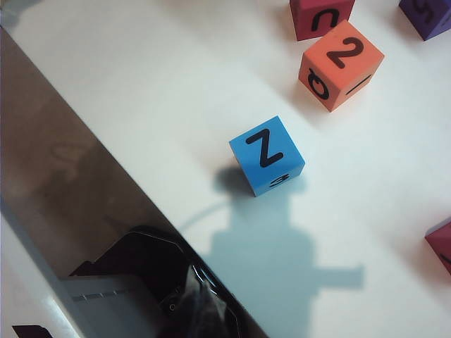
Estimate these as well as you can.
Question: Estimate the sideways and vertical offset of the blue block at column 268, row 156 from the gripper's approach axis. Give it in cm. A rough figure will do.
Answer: 4 cm right and 5 cm down

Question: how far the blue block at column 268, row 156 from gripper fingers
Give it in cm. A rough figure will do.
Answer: ~19 cm

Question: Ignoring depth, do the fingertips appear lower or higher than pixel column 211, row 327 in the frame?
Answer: Higher

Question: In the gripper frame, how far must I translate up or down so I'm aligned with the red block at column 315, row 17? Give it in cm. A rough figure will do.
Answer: 4 cm up

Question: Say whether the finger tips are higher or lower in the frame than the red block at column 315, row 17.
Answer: Lower

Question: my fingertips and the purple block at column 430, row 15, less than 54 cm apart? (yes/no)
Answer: Yes

